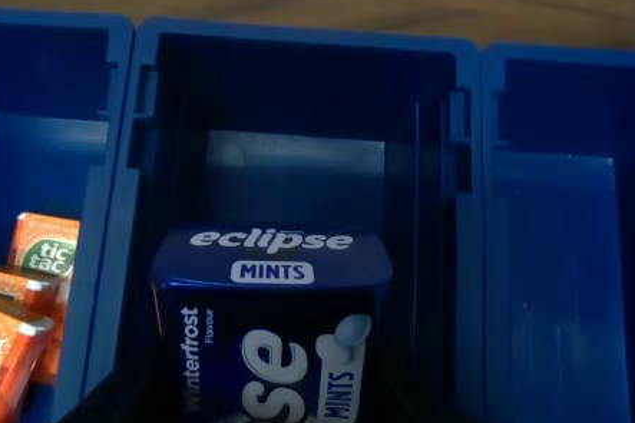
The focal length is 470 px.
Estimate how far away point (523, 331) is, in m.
0.194
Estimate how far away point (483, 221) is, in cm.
12.3
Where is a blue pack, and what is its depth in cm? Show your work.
Pixel: (271, 290)
Endpoints: (161, 331), (374, 331)
Size in pixels = 374 − 161 = 213 px
True size ≈ 3.5 cm
Depth = focal length × true size / size in pixels = 470 × 3.5 / 213 = 7.7 cm
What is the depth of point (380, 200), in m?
0.200
